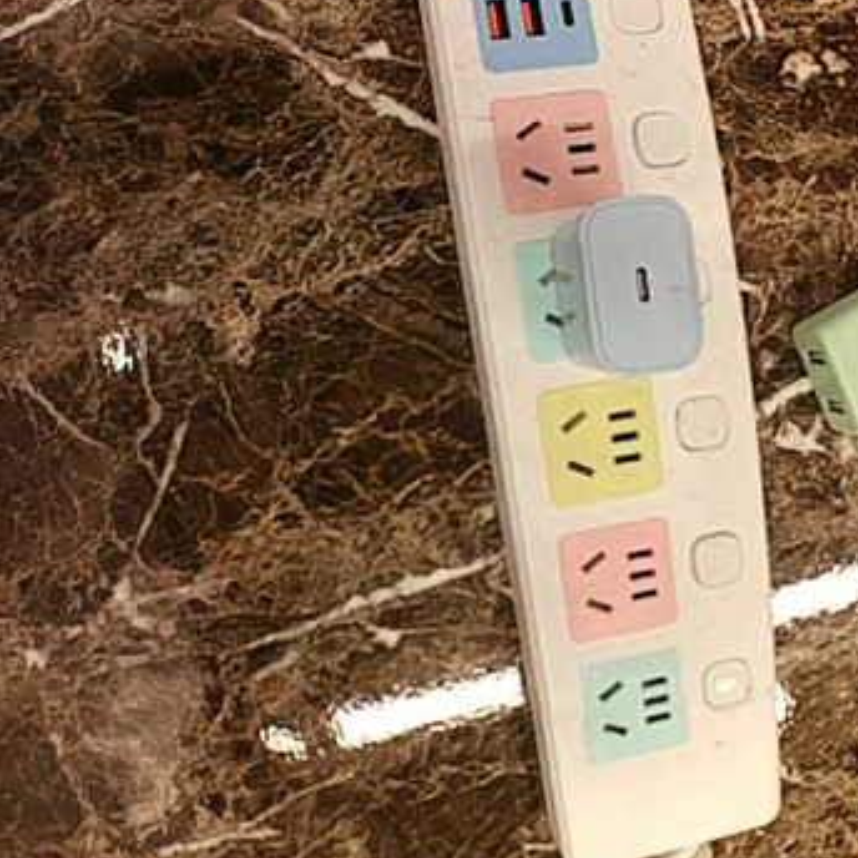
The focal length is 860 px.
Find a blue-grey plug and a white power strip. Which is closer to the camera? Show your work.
Blue-grey plug: at (629, 268), depth ≈ 19.4 cm
White power strip: at (562, 46), depth ≈ 22.3 cm
Compare the depths: 19.4 < 22.3
Closer: blue-grey plug
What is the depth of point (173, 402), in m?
0.257
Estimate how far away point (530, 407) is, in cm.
23.9
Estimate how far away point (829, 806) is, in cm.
31.1
